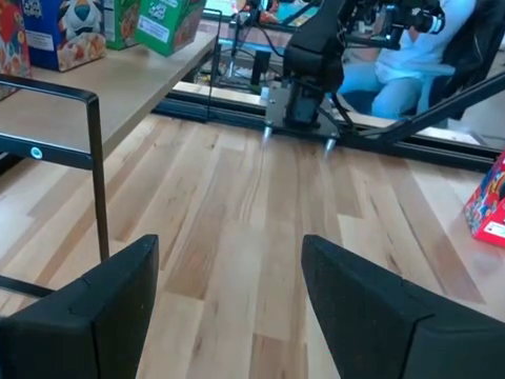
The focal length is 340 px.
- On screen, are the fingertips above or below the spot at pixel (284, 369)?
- In the photo, the fingertips are above the spot at pixel (284, 369).
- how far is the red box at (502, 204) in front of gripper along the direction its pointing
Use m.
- Around 0.257 meters to go.
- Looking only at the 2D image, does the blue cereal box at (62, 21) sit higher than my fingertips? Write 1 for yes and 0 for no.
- 1.
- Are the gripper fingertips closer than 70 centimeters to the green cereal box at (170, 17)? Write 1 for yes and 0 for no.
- 1
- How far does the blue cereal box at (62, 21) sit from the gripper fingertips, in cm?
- I estimate 26.5 centimeters.
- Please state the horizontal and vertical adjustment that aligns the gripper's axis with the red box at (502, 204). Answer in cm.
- To center the red box at (502, 204) on the tool axis, the gripper moves 32.4 centimeters to the right and 8.7 centimeters down.
